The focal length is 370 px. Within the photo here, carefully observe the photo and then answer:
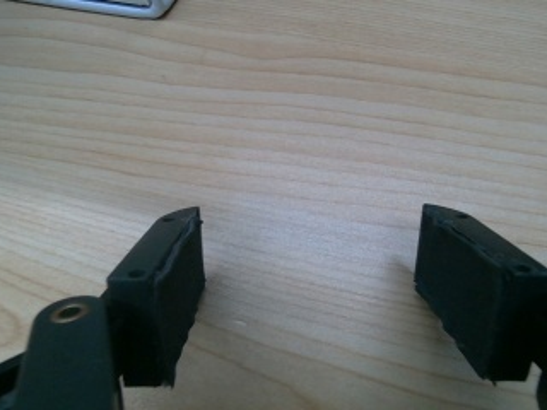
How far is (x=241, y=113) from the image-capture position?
0.141 meters

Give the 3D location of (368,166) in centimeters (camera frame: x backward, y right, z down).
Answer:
(-12.8, 3.3, -1.3)

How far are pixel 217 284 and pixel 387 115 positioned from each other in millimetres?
88

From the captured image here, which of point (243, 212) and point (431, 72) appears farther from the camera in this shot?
point (431, 72)

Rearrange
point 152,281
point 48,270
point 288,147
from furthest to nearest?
point 288,147, point 48,270, point 152,281

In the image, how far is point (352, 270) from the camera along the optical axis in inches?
4.30

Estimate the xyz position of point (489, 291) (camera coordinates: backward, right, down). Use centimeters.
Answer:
(-6.5, 3.8, 1.5)

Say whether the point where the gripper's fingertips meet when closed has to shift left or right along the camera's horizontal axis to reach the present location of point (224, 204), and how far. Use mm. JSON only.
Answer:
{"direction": "left", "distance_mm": 26}

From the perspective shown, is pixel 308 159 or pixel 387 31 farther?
pixel 387 31

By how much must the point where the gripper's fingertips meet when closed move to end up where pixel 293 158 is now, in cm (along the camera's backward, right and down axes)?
(-1.8, -0.4, -2.3)

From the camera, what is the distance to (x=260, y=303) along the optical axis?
10.5cm

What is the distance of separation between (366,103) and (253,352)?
10.0cm

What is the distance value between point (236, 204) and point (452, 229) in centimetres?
6.7

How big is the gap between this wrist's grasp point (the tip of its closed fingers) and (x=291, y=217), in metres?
0.008

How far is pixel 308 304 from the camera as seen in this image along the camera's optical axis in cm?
10.4

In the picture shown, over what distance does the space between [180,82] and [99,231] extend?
6.9 cm

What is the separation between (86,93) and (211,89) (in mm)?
49

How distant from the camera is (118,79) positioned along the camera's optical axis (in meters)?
0.151

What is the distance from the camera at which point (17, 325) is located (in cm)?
10.2

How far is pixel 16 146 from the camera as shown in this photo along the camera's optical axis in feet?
0.441

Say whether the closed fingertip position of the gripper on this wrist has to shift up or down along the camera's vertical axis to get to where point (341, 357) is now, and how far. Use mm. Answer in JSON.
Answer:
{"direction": "down", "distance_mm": 34}

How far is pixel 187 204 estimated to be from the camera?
0.121m

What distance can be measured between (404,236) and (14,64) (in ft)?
0.559

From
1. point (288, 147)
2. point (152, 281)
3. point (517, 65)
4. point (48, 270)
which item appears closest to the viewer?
point (152, 281)

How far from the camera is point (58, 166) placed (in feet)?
0.425

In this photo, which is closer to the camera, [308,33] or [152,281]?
[152,281]

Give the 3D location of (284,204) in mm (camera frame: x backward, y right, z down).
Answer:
(-121, 4, 0)
